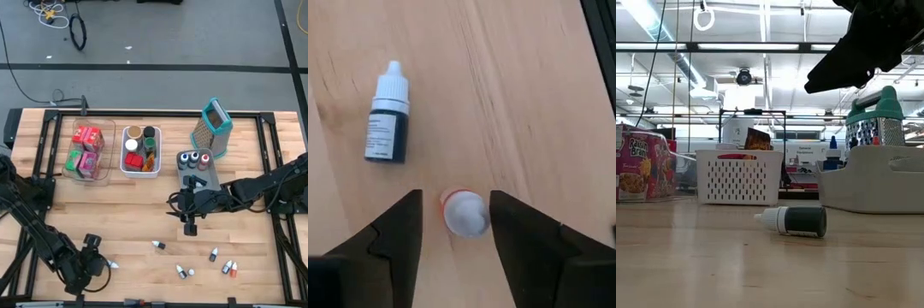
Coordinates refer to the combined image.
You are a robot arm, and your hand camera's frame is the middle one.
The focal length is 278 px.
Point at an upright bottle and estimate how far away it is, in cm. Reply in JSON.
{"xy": [462, 212], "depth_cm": 10.2}
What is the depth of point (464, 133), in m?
0.145
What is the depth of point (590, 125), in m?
0.150
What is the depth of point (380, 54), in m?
0.144
